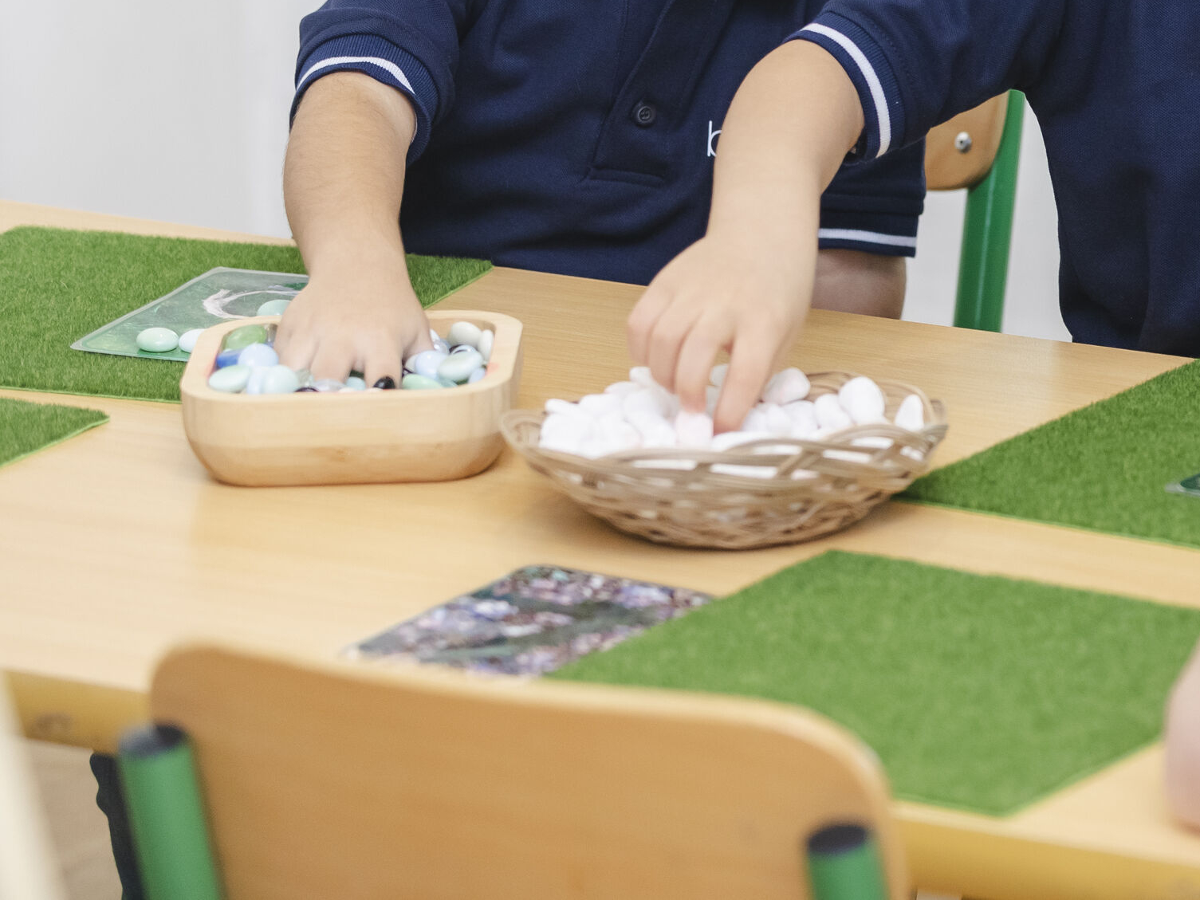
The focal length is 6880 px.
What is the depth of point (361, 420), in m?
2.336
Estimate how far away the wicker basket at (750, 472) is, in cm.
226.9
